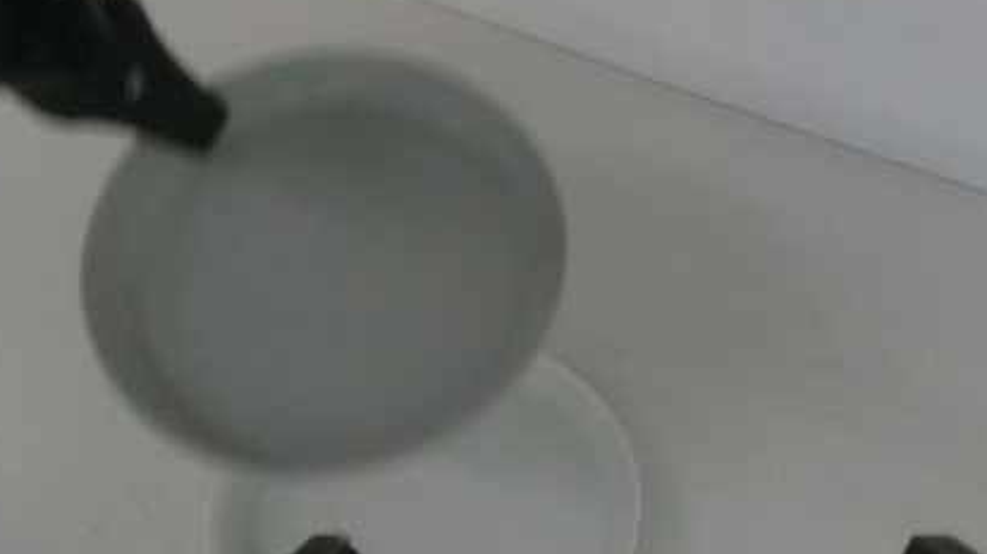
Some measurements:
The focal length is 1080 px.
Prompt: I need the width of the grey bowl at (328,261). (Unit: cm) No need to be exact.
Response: Probably around 18 cm.

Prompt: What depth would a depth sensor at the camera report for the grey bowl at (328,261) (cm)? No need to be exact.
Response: The depth is 44 cm.

